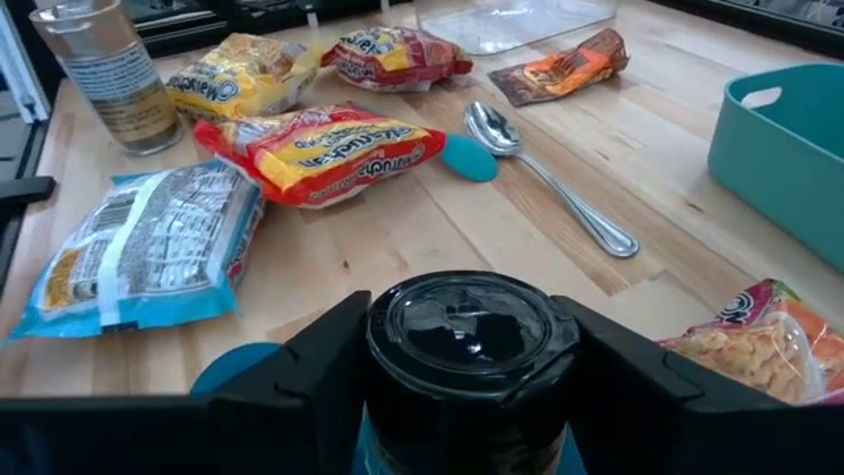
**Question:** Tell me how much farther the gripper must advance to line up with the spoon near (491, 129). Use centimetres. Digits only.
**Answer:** 25.2

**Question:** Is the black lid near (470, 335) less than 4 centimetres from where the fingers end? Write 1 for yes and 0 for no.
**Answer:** 1

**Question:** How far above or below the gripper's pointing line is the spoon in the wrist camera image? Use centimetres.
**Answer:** up 1.7

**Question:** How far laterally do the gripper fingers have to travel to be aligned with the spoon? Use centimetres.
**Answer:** right 4.3

